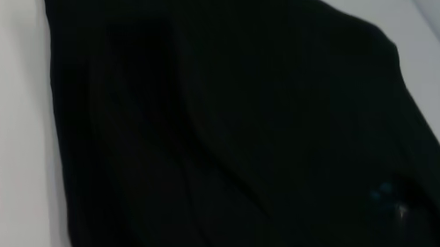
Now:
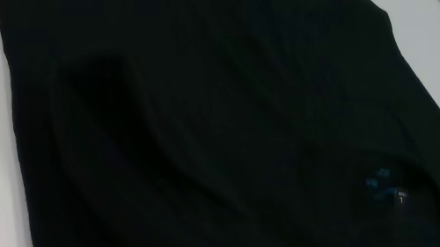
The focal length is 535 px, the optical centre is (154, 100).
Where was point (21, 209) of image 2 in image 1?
[53, 157]
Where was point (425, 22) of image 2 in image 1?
[429, 62]
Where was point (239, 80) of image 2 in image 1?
[257, 80]
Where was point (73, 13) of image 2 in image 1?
out of view
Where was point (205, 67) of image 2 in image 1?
[227, 62]
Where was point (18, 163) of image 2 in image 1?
[53, 116]
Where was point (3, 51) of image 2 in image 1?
[45, 12]
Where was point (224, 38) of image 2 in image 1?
[246, 39]
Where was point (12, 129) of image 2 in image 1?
[49, 84]
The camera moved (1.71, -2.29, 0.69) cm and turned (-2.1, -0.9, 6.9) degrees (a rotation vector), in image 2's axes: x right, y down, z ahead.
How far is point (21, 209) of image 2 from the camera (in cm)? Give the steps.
Match in image 1: (53, 157)
Lens distortion: small
With the camera's turn undone = (53, 157) rotated by (2.1, 0.9, -6.9) degrees = (68, 148)
Shift in y = 148 - 209 = -61 px
Pixels from centre = 148 - 100 = 48 px
Depth = (focal length * move down - pixels from centre * move ahead) / shift = (535 * (-2.29) - 48 * 0.69) / (-61) = (-1225.15 - 33.12) / (-61) = -1258.27 / (-61) = 20.6 cm
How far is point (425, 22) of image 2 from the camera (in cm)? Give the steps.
Match in image 1: (429, 62)
Lens distortion: small
With the camera's turn undone = (429, 62) rotated by (2.1, 0.9, -6.9) degrees = (433, 8)
Shift in y = 8 - 22 = -14 px
Pixels from centre = 8 - 100 = -92 px
Depth = (focal length * move down - pixels from centre * move ahead) / shift = (535 * (-2.29) - (-92) * 0.69) / (-14) = (-1225.15 - (-63.48)) / (-14) = -1161.67 / (-14) = 83.0 cm
